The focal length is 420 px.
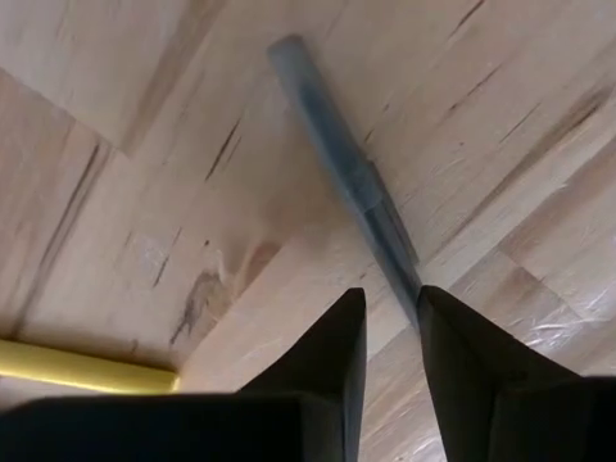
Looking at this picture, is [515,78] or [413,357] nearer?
[515,78]

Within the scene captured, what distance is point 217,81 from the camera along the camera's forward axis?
0.323ft

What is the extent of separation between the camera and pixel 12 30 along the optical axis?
0.326 ft

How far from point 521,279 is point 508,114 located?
0.046 meters

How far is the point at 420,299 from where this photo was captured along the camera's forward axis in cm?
10.4

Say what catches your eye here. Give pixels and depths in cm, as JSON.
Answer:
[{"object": "thin grey pen", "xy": [347, 180], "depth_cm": 10.3}]

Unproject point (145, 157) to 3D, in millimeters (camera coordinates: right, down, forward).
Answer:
(-40, -19, 108)

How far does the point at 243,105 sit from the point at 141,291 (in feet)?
0.207

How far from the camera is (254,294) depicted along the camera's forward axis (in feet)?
0.400

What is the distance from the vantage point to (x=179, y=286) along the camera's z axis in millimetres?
124

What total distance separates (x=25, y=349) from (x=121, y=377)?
30mm

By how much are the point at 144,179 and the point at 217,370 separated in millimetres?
64

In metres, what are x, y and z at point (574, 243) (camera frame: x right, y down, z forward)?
(0.071, 0.003, 0.104)

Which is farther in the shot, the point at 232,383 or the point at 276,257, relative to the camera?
the point at 232,383

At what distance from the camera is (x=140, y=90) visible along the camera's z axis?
10.1 centimetres

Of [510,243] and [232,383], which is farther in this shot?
[232,383]

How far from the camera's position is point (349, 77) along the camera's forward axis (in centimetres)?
9.4

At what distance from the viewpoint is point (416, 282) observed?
4.48 inches
